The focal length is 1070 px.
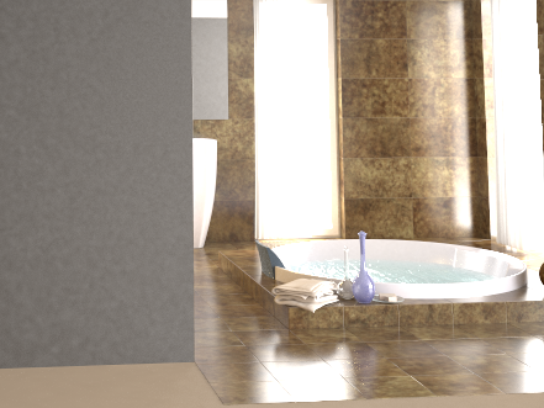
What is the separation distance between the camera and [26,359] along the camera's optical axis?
565 centimetres

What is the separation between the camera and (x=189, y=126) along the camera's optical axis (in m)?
5.72

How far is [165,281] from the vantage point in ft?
19.0

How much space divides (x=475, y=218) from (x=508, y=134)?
1.08 m

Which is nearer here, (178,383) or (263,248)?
(178,383)

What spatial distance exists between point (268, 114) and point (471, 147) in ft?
6.37

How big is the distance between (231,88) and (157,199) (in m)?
4.05

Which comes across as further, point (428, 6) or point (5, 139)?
point (428, 6)

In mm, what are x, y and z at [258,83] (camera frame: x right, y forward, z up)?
(-110, 9652, 1061)

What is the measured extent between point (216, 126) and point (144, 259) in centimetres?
403

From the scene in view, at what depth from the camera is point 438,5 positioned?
10.0 metres

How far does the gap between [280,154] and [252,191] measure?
415 mm

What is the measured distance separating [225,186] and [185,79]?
4.08 m

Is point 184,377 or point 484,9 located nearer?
point 184,377

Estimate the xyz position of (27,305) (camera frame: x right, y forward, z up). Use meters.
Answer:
(-1.25, 5.62, -0.51)

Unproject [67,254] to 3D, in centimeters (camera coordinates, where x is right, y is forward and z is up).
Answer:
(-105, 564, -26)

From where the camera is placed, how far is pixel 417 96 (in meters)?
10.1

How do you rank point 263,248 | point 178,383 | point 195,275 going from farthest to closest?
point 195,275, point 263,248, point 178,383

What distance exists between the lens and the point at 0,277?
18.3 ft

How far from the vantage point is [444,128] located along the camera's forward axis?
10.2 m

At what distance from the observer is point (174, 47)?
222 inches

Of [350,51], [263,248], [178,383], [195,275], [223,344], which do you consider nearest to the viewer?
[178,383]

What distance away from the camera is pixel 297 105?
385 inches
